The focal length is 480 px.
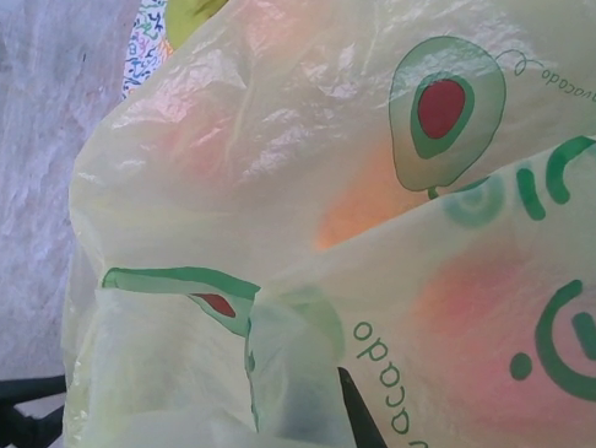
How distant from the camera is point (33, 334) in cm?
51.1

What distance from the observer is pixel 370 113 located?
8.08 inches

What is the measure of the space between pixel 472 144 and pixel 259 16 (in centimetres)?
10.5

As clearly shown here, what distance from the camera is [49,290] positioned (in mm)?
499

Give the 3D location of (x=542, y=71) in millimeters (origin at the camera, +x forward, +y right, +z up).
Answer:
(187, 98, 61)

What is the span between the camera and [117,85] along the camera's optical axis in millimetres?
464

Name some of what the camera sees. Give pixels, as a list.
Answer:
- film (433, 206)

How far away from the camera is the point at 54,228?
51.1 centimetres

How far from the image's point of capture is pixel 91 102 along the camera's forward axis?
0.495m

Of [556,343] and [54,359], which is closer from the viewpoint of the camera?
[556,343]

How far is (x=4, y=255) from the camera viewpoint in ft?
1.950

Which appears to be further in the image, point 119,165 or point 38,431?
point 38,431

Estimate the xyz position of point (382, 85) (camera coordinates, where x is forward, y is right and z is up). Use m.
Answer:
(0.202, 0.036, 0.059)

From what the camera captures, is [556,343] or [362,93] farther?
[362,93]

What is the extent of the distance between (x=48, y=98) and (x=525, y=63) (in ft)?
1.813

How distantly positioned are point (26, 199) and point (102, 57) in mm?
203

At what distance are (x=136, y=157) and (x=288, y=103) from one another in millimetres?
71

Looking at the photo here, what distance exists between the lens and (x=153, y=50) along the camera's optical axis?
415 millimetres
